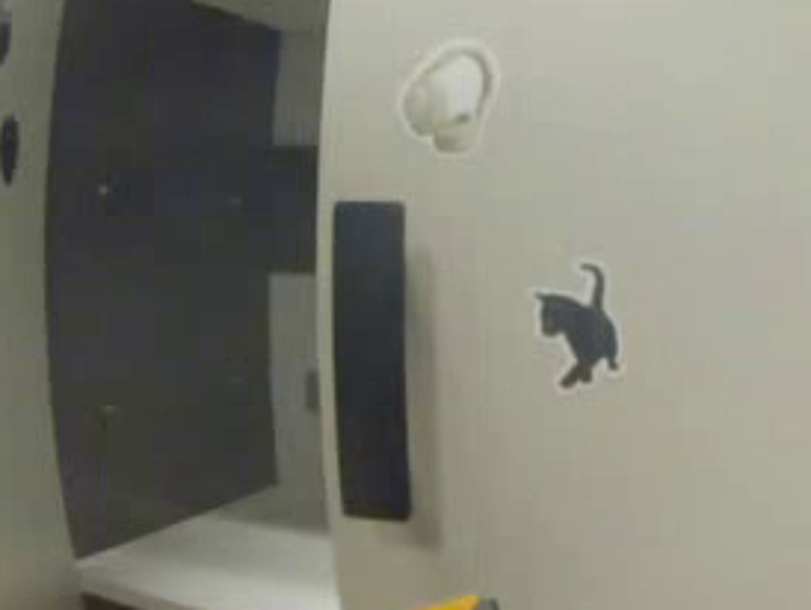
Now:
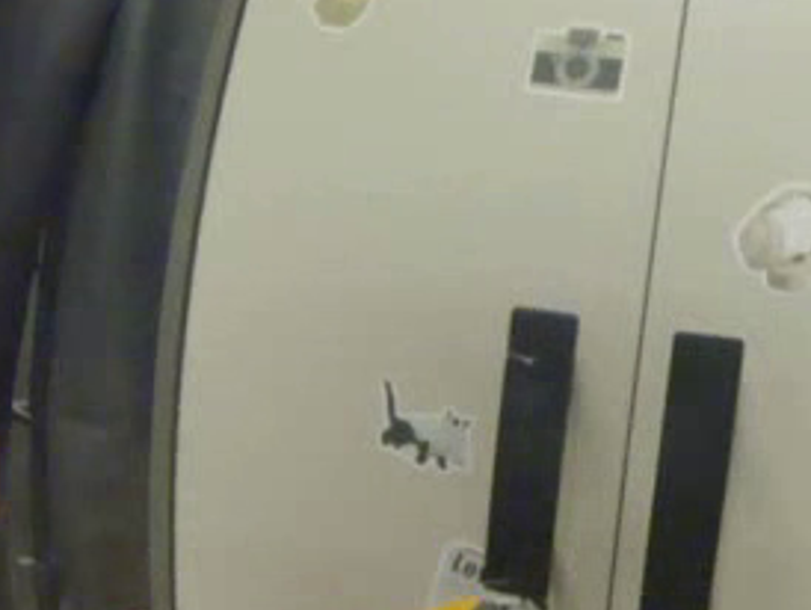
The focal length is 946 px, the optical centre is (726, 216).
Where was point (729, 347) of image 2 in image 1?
[387, 212]
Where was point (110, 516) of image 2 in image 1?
hidden
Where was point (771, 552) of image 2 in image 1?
[467, 428]
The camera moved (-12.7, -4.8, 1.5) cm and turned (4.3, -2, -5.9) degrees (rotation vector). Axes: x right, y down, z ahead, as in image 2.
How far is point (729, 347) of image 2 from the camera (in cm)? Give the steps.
In image 1: (387, 212)
Lens distortion: too large to triangulate
Depth: about 39.5 cm
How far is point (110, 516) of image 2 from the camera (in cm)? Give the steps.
In image 1: hidden, so can't triangulate
Depth: about 79.1 cm
